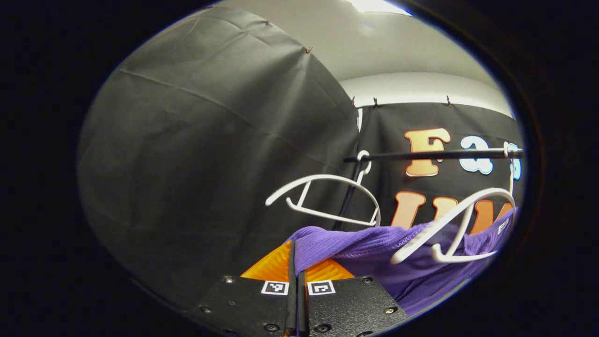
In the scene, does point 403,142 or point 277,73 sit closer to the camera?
point 277,73

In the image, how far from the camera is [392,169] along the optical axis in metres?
0.71

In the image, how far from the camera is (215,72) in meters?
0.29

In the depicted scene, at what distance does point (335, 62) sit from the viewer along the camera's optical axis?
1676 millimetres

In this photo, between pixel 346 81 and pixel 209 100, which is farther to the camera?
pixel 346 81

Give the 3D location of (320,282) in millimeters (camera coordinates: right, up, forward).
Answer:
(12, -74, 62)

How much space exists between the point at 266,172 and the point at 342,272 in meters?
0.42

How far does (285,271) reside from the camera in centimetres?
7.9

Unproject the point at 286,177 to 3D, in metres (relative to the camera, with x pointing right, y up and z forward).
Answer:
(-0.043, -0.030, 0.532)

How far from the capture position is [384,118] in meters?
0.86

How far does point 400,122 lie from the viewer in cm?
75.7

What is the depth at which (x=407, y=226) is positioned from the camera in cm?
52.5

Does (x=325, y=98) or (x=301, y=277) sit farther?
(x=325, y=98)

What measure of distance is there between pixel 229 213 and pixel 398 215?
0.72 metres

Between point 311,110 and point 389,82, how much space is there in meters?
1.89

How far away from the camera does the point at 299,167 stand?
576mm

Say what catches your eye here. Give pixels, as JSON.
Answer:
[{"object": "white hanger", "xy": [463, 228]}, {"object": "purple ribbed garment", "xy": [374, 248]}, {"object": "black rail", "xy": [435, 154]}]

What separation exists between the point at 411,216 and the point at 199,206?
83.2 centimetres
